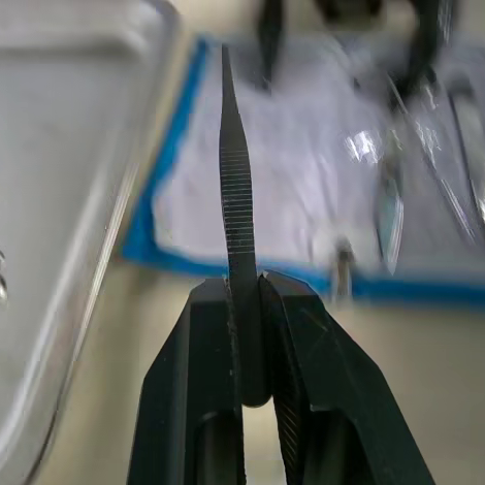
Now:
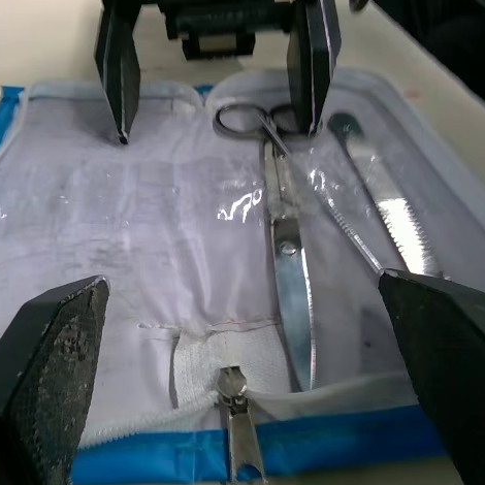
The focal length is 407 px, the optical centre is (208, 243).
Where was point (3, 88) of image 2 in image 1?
[196, 36]
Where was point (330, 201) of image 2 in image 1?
[431, 154]
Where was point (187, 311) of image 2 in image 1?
[322, 212]
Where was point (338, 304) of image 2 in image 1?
[420, 222]
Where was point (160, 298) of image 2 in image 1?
[306, 202]
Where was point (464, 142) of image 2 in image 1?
out of view
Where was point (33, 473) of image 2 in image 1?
on the gripper
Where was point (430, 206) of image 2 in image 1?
out of view
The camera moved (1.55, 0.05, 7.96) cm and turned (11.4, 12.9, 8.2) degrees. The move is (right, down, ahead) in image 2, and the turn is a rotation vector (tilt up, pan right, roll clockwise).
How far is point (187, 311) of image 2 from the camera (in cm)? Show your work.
Match in image 1: (322, 212)
Lens distortion: small
Without the rotation = (322, 212) rotated by (-11.4, -12.9, -8.2) degrees = (228, 284)
Shift in x = 228 − 187 = 41 px
Pixels from centre = 228 − 208 = 20 px
Depth = (focal length × move right − pixels from centre × move ahead) ÷ shift = (407 × 1.55 − 20 × 7.96) ÷ 41 = (630.85 − 159.2) ÷ 41 = 471.65 ÷ 41 = 11.5 cm
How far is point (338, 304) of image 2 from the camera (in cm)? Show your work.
Match in image 1: (420, 222)
Lens distortion: small
Without the rotation = (420, 222) rotated by (-11.4, -12.9, -8.2) degrees = (316, 280)
Shift in y = 280 − 304 = -24 px
Pixels from centre = 280 − 243 = 37 px
Depth = (focal length × move down − pixels from centre × move ahead) ÷ shift = (407 × 0.05 − 37 × 7.96) ÷ (-24) = (20.35 − 294.52) ÷ (-24) = -274.17 ÷ (-24) = 11.4 cm
